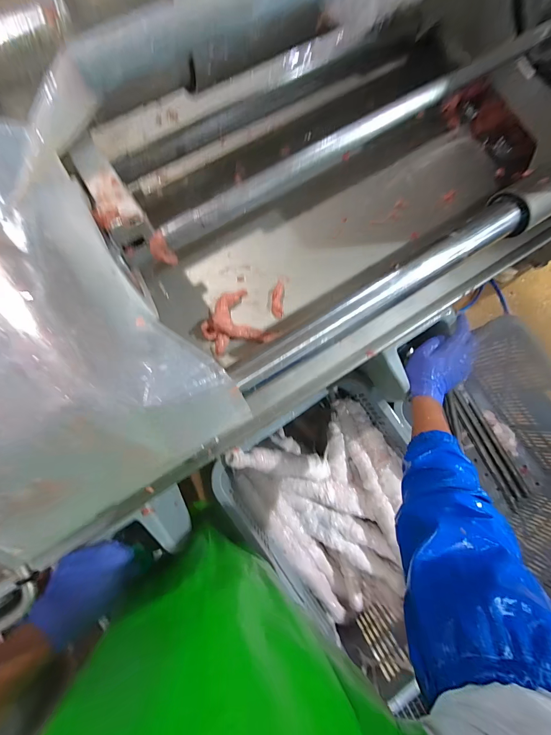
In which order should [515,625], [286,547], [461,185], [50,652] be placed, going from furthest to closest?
[286,547] > [461,185] > [50,652] > [515,625]

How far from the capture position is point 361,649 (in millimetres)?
666

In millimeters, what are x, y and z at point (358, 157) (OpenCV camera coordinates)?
(143, -361, 539)

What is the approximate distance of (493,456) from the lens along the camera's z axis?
886mm

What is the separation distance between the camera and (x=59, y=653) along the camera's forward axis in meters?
0.339

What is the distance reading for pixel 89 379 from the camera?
182mm

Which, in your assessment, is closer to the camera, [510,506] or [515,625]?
[515,625]

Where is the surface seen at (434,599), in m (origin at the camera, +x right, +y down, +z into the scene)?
(0.130, 0.190, 0.257)

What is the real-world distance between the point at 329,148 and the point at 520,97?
377 millimetres

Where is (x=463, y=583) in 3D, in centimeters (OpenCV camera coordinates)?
(15.4, 17.7, 25.7)

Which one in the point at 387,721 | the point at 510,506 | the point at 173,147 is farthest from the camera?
the point at 510,506

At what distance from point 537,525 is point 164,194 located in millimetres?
1130

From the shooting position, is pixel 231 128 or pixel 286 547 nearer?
pixel 231 128

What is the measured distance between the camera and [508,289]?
1570 millimetres

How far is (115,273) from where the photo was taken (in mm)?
237

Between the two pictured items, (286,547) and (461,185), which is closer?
(461,185)

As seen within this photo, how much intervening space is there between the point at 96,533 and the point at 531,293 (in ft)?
6.549

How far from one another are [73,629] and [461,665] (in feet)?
1.305

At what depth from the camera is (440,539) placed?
0.306 meters

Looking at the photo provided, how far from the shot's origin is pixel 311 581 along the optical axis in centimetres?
70.9

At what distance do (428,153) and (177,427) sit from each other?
63.6cm

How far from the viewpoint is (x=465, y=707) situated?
0.192 m

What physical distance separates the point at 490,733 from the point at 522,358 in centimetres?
83.2
